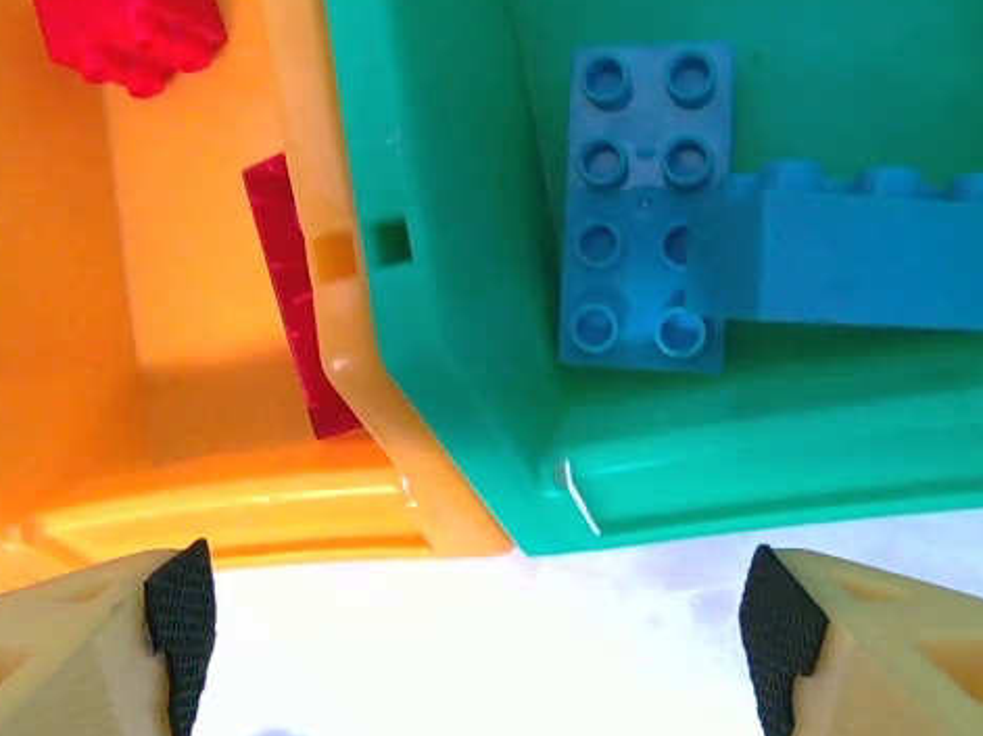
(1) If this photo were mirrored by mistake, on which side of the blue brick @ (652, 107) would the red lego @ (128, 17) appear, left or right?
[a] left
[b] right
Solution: [b]
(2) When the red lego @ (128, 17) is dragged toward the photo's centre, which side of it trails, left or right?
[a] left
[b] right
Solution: [a]
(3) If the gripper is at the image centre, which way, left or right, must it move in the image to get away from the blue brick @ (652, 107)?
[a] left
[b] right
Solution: [a]
